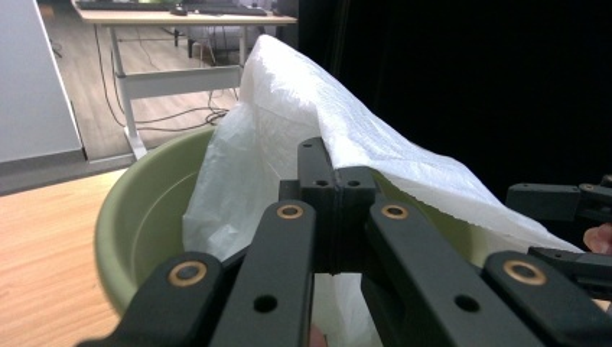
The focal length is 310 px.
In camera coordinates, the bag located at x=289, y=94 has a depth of 15.6 cm.
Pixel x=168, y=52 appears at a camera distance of 362.3 cm.
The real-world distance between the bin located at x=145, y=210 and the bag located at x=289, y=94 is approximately 12.1 cm.
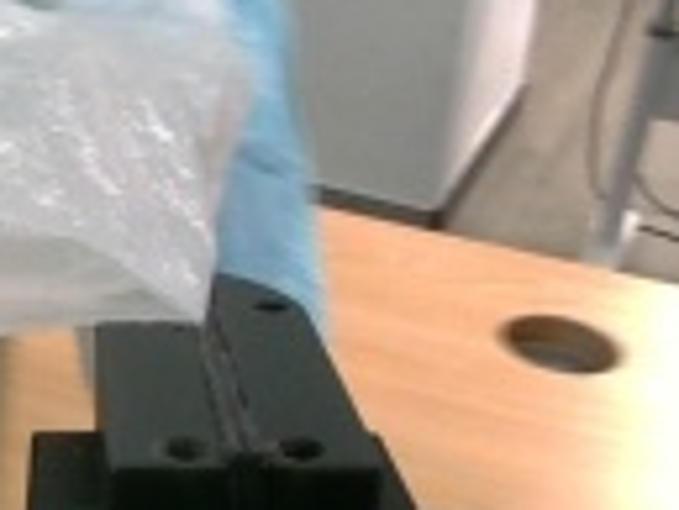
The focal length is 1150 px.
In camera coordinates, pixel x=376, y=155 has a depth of 199.4 cm.
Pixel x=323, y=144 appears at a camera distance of 200.8 cm.
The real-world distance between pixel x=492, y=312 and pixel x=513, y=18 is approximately 183.2 cm.
